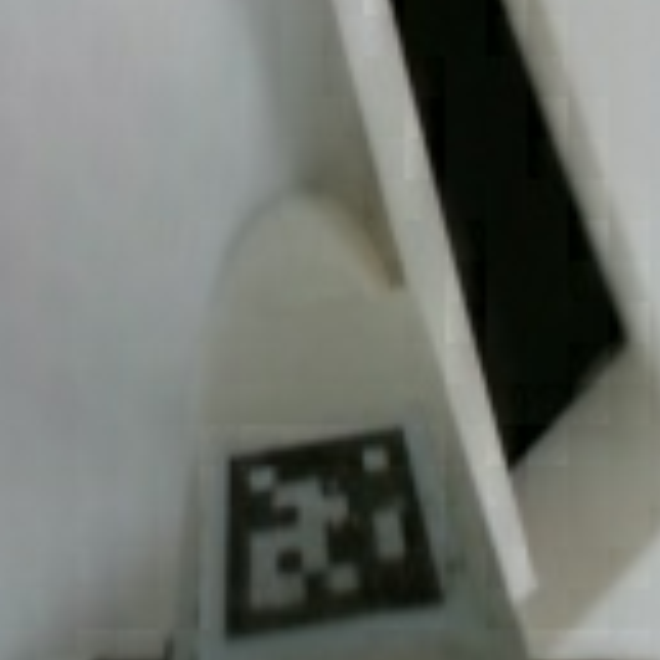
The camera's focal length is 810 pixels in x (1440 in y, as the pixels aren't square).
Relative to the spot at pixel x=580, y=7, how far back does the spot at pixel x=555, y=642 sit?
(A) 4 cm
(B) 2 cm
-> (B)
